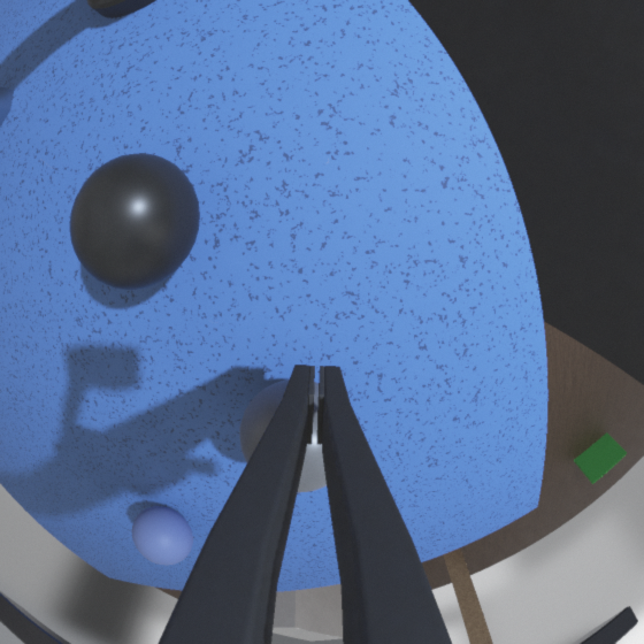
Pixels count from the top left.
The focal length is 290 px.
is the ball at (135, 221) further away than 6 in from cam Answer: no
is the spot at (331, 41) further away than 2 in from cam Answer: yes
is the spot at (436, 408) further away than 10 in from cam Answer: no
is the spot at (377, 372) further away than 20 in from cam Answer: no
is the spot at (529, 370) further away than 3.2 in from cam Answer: yes
